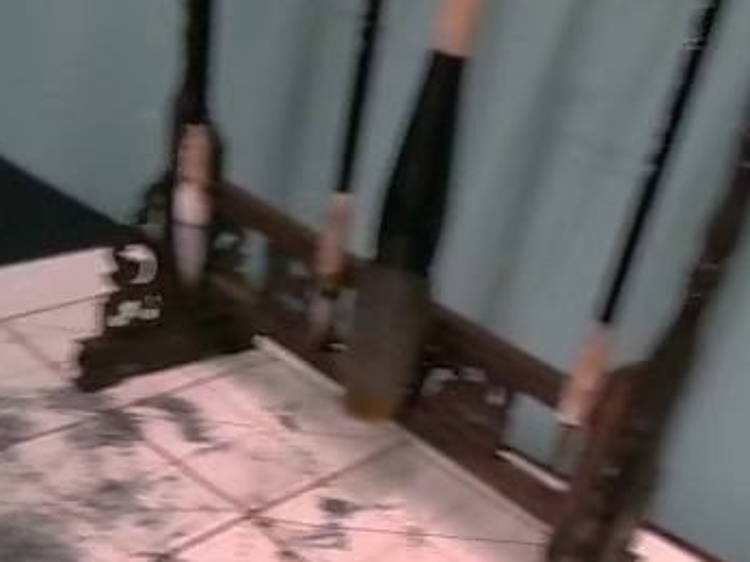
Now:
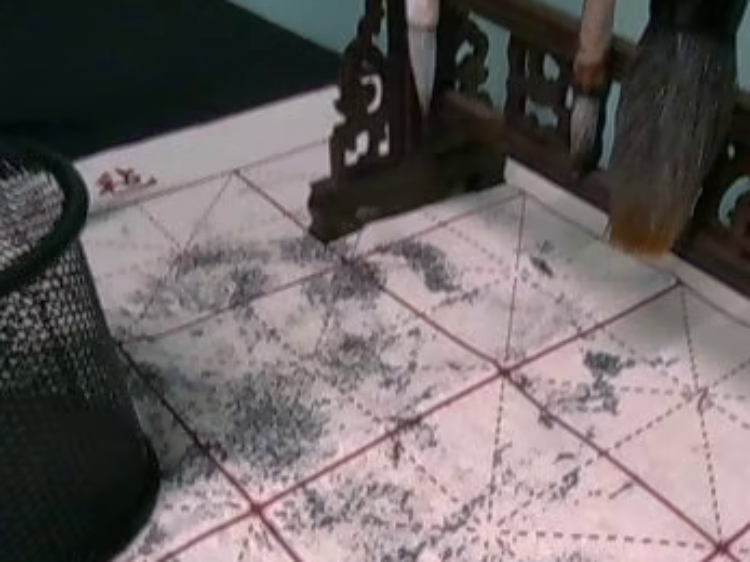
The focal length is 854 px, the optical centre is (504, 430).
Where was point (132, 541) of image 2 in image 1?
out of view
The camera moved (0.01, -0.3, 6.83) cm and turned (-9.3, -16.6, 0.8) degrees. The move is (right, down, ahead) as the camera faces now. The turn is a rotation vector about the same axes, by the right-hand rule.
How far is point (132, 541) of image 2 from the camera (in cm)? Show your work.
In image 1: out of view, so can't triangulate
Depth ~ 24.7 cm
